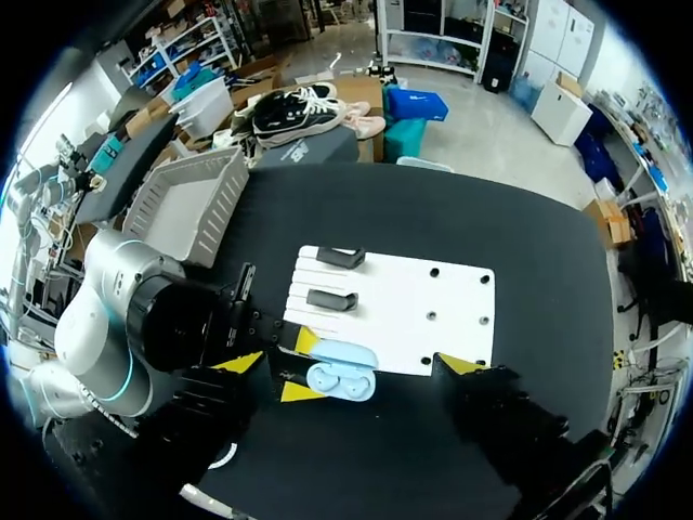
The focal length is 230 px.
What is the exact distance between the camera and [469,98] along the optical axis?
162.1cm

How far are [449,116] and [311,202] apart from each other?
1897 mm

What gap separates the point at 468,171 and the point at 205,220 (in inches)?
59.92

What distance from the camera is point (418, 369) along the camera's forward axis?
0.881 ft

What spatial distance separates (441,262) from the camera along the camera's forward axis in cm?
31.2

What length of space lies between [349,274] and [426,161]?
3.453 ft

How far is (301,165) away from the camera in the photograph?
41.8 cm

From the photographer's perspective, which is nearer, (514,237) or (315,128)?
(514,237)

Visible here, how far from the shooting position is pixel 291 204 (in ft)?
1.26

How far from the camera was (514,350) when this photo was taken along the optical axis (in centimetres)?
26.3

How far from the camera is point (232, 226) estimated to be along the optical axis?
386 mm

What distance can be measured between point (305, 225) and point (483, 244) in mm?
292

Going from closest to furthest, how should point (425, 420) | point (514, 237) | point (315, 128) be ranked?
1. point (425, 420)
2. point (514, 237)
3. point (315, 128)

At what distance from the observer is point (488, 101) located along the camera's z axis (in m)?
1.60

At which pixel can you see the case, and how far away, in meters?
(339, 368), 0.152 meters

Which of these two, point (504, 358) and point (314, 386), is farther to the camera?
point (504, 358)

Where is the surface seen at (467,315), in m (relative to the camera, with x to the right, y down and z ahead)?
(0.160, 0.061, 0.283)

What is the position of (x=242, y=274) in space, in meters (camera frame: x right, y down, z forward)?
(-0.093, 0.002, 0.180)
